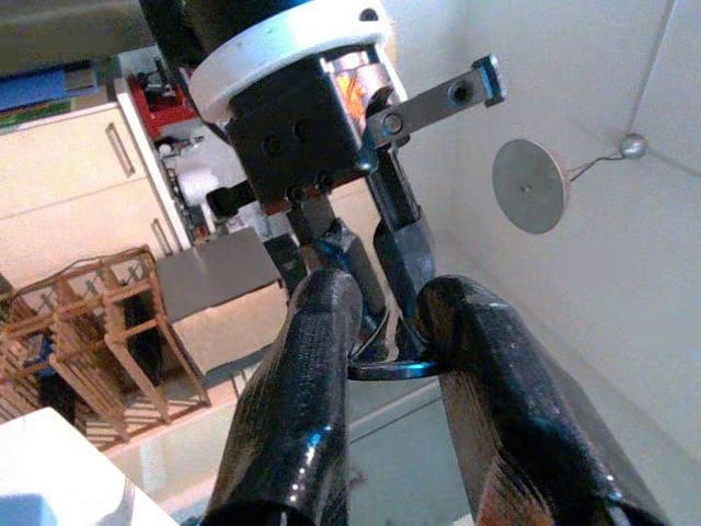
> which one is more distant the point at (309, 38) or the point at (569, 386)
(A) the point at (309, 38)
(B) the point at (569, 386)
A
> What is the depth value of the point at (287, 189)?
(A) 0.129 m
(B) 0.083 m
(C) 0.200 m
A
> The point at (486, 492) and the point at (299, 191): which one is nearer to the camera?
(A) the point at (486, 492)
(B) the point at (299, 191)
A
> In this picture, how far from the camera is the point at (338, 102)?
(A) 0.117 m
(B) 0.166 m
A
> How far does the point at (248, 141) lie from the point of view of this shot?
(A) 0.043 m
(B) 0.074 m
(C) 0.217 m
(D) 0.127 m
D
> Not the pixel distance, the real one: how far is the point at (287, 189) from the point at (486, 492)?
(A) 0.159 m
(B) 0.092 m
B
